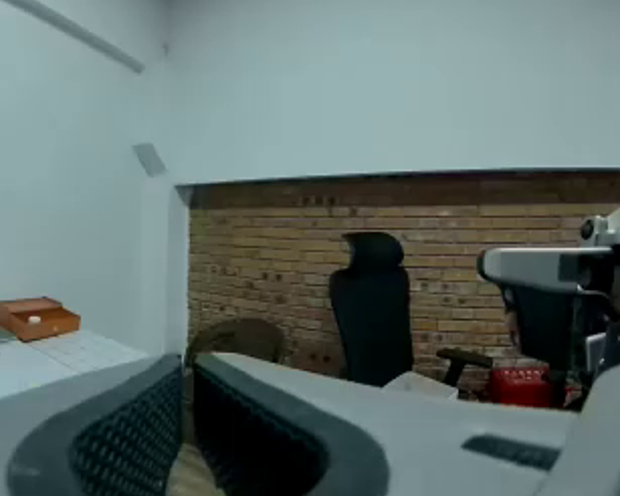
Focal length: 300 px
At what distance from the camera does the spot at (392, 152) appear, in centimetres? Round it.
146 cm from the camera.
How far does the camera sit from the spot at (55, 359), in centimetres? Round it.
67 cm.
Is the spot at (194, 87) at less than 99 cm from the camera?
No.
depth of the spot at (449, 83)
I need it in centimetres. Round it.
The depth is 140 cm.
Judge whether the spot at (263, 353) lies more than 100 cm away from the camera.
Yes.
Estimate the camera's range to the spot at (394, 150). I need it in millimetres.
1455 mm from the camera.
